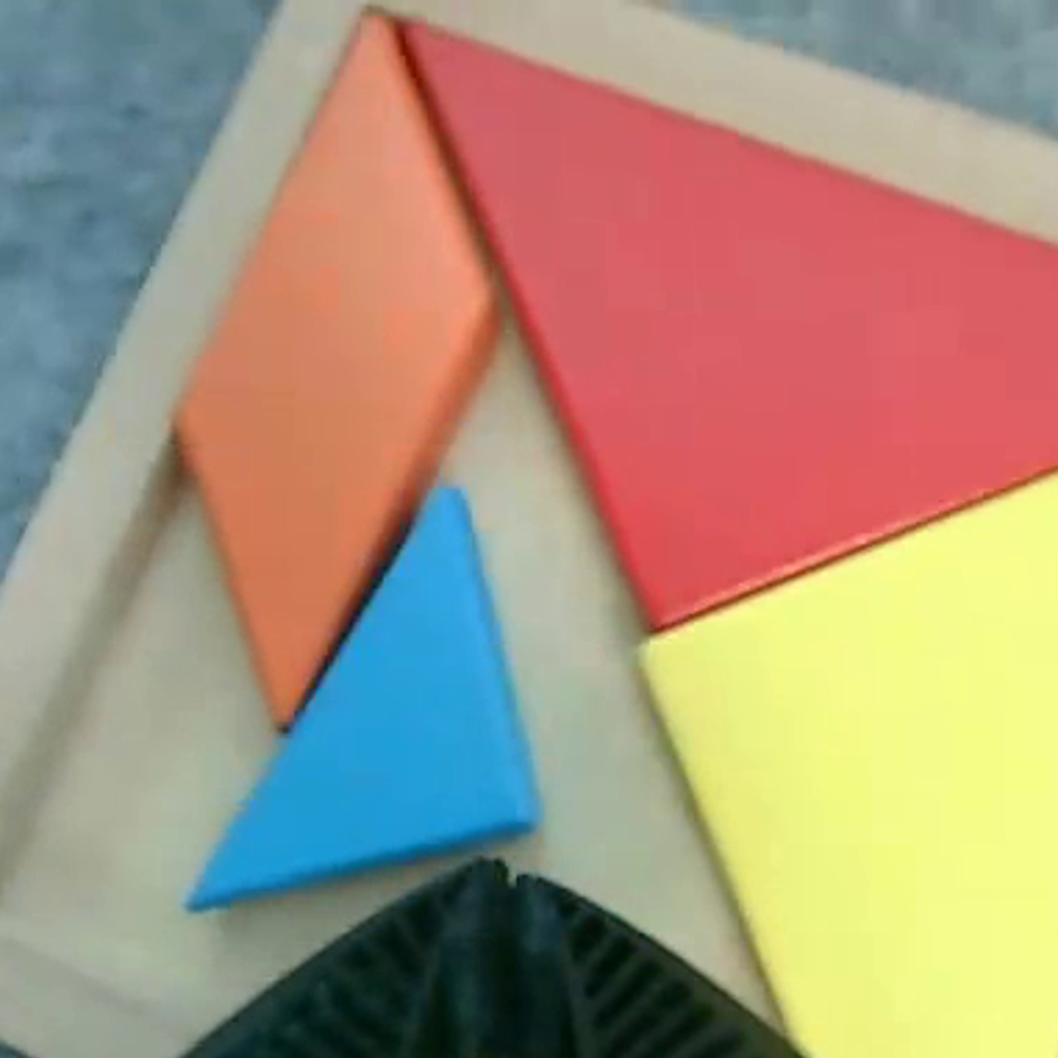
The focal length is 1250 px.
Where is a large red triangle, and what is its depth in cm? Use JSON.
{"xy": [803, 359], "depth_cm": 12.1}
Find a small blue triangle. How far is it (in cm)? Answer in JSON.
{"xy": [404, 762], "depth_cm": 11.9}
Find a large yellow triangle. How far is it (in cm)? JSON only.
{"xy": [928, 737], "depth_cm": 11.6}
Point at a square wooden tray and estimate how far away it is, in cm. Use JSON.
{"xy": [101, 737], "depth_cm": 13.0}
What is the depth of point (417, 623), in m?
0.121
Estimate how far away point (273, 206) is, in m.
0.129
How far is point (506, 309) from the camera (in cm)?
13.0
